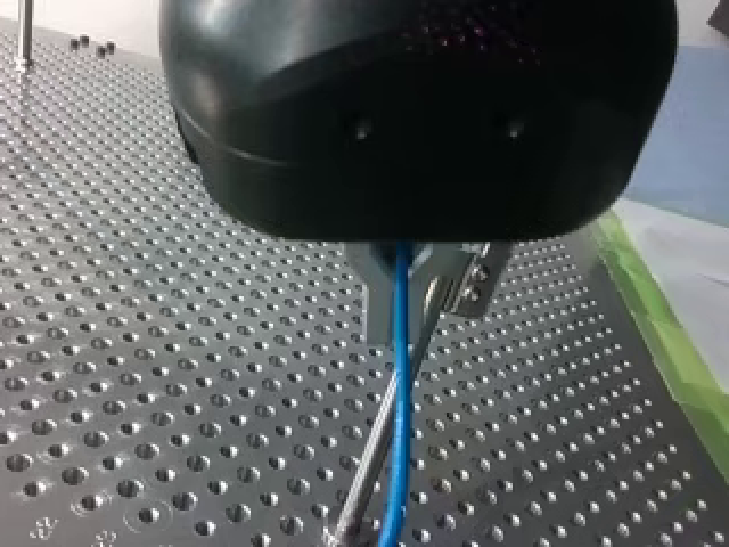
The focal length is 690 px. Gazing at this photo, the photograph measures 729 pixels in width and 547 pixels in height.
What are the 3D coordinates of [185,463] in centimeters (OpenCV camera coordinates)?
(-6.9, 7.3, 26.3)

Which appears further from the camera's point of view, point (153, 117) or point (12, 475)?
point (153, 117)

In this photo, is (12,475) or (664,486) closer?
(12,475)

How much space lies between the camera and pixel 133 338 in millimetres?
326

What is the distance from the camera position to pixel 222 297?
377 millimetres

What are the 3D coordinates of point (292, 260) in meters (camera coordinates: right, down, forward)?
(-0.046, -0.008, 0.439)

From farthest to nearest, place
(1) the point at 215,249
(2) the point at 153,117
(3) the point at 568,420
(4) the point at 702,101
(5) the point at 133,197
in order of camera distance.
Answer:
1. (4) the point at 702,101
2. (2) the point at 153,117
3. (5) the point at 133,197
4. (1) the point at 215,249
5. (3) the point at 568,420

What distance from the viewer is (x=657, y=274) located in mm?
611

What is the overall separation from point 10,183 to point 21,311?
14.6 centimetres

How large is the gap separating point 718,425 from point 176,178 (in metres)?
0.389

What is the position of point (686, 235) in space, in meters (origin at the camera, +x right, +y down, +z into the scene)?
(0.343, -0.040, 0.755)

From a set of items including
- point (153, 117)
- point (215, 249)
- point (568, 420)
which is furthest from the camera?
point (153, 117)

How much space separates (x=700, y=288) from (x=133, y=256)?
0.484 m

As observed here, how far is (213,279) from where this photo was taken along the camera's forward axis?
15.45 inches

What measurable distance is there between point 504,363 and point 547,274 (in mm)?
159

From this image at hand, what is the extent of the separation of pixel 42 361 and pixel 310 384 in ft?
0.393

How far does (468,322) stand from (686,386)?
0.457ft

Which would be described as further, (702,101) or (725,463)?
(702,101)

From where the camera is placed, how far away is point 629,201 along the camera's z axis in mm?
815

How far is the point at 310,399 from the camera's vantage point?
32.4 centimetres

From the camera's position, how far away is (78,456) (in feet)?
0.824

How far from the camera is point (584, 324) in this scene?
474 millimetres

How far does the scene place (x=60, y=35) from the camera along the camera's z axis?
30.82 inches
